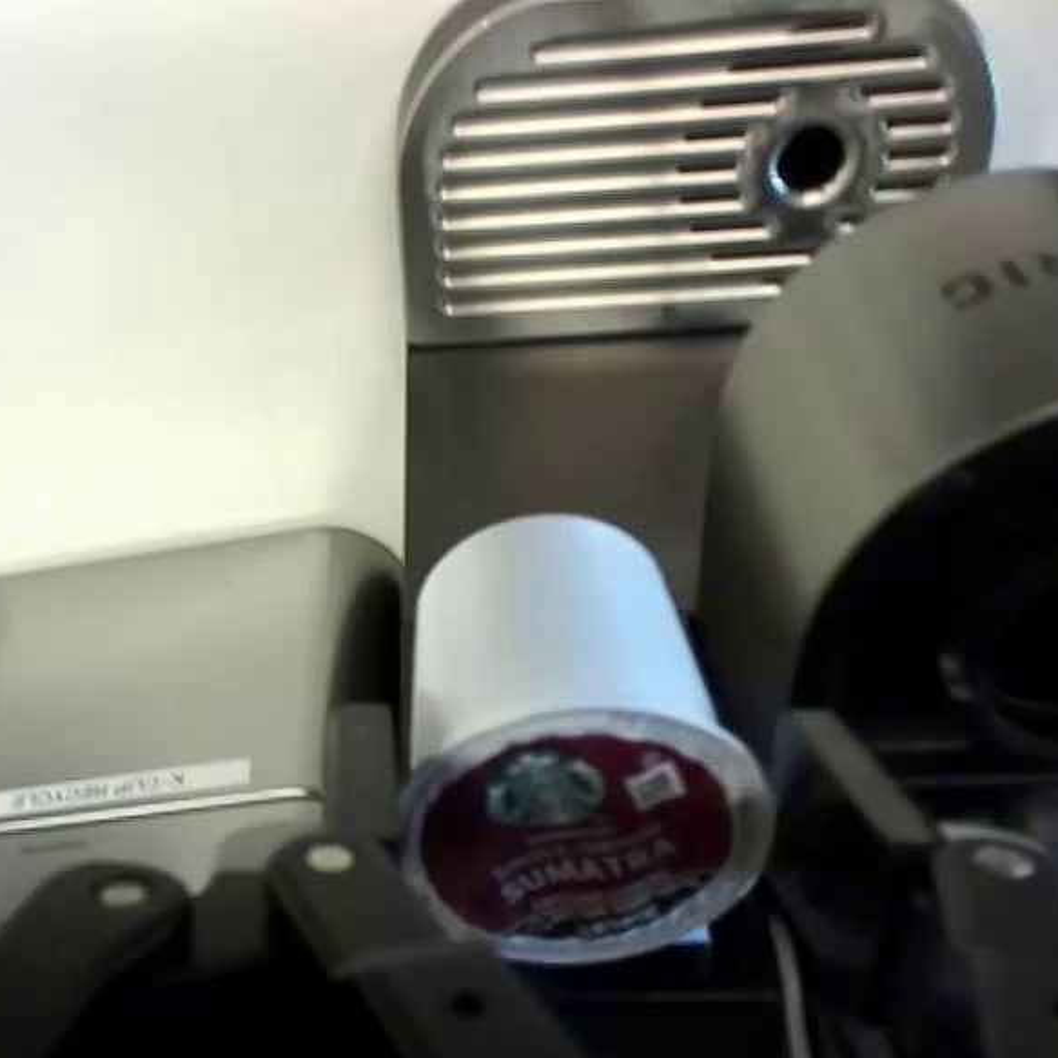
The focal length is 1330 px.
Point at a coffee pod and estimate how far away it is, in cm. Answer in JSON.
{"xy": [588, 801], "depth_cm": 16.4}
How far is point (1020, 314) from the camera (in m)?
0.25
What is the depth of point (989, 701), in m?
0.27
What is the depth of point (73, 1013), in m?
0.10
